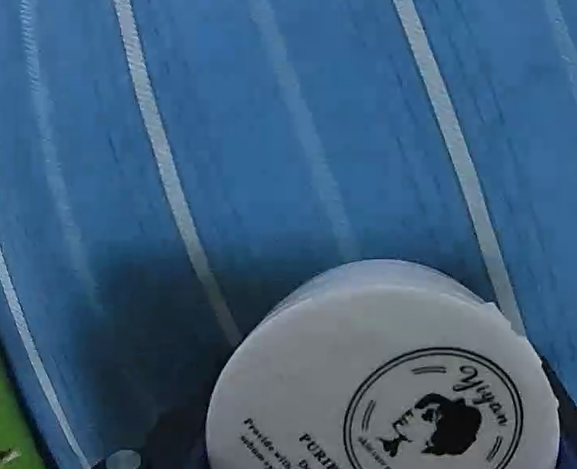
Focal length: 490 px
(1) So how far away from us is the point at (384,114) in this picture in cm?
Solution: 11.1 cm
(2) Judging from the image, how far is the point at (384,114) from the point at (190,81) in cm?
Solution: 4.9 cm
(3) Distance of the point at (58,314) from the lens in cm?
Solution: 13.1 cm
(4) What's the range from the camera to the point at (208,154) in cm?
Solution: 11.9 cm
